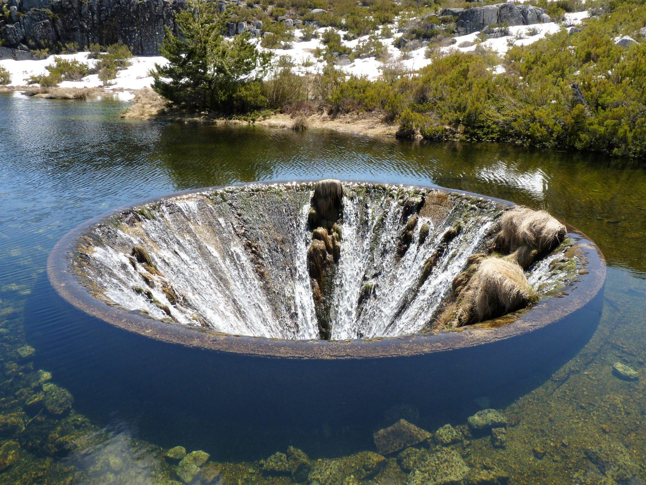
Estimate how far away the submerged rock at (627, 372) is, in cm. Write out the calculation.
Opposite edges: (612, 366), (638, 379)
True size ≈ 32.6 cm
Size in pixels = √((638 − 612)² + (379 − 366)²) = 29 px
Focal length ≈ 430 px
Depth = focal length × true size / size in pixels = 430 × 32.6 / 29 = 483.4 cm
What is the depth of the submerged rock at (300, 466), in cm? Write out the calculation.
Opposite edges: (293, 446), (299, 483)
True size ≈ 32.0 cm
Size in pixels = √((299 − 293)² + (483 − 446)²) = 37 px
Depth = focal length × true size / size in pixels = 430 × 32.0 / 37 = 371.9 cm
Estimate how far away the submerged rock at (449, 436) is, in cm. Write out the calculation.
Opposite edges: (437, 442), (458, 429)
True size ≈ 22.8 cm
Size in pixels = √((458 − 437)² + (442 − 429)²) = 25 px
Depth = focal length × true size / size in pixels = 430 × 22.8 / 25 = 392.2 cm
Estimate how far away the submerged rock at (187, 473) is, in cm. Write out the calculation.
Opposite edges: (194, 464), (181, 480)
True size ≈ 17.8 cm
Size in pixels = √((194 − 181)² + (480 − 464)²) = 21 px
Depth = focal length × true size / size in pixels = 430 × 17.8 / 21 = 364.5 cm
